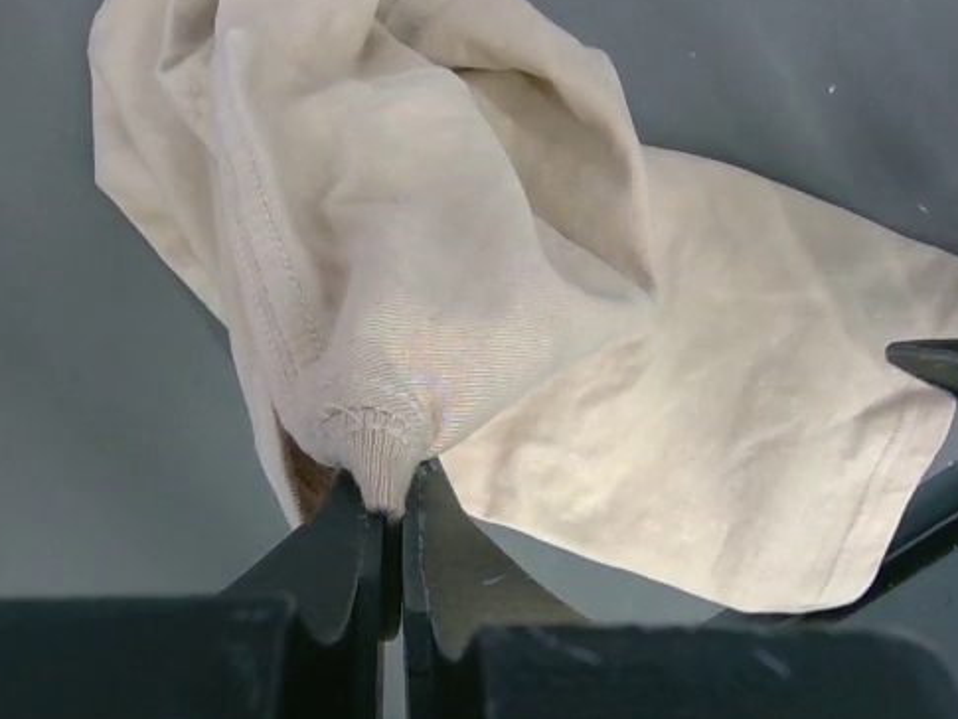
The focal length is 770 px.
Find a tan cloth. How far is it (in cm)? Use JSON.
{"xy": [394, 176], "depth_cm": 21.0}
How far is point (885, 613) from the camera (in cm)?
39.3
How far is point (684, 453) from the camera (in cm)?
36.5
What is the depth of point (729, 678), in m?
0.03
